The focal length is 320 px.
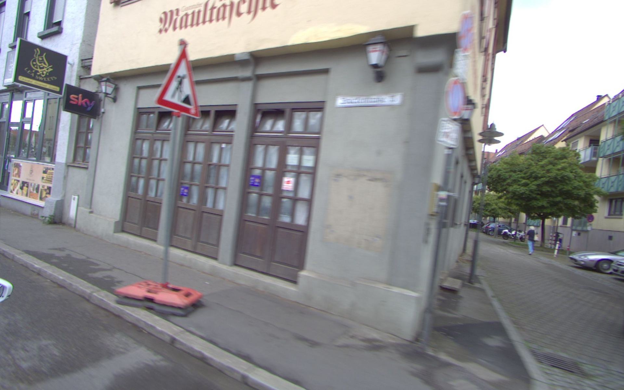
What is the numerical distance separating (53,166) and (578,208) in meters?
30.1

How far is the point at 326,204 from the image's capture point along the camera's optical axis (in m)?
4.45

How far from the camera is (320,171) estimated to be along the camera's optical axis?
452 centimetres

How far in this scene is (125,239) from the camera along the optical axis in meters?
6.54

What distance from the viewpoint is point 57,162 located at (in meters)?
8.29

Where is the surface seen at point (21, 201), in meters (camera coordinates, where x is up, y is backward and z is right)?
(0.06, -8.97, -8.16)

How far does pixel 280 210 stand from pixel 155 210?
9.85 ft

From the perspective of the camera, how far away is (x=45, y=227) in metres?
7.71

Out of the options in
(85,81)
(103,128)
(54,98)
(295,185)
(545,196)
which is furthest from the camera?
(545,196)

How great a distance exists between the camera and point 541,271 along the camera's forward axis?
11877mm

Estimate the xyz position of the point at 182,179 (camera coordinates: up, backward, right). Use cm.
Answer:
(44, -604, -247)

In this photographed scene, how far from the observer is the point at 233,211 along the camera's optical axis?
525 centimetres

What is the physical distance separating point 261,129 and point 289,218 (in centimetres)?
152

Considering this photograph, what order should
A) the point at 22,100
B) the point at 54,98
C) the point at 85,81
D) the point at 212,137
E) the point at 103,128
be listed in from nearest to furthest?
the point at 212,137 → the point at 103,128 → the point at 85,81 → the point at 54,98 → the point at 22,100

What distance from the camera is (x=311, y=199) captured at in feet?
15.3

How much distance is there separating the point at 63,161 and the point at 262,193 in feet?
21.1

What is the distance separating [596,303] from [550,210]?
57.9ft

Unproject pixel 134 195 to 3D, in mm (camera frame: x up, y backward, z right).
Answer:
(168, -6688, -3739)

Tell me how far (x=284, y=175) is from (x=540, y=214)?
2683 cm

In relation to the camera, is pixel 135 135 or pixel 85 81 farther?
pixel 85 81

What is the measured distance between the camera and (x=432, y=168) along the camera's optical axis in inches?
155

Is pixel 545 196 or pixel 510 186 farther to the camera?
pixel 510 186
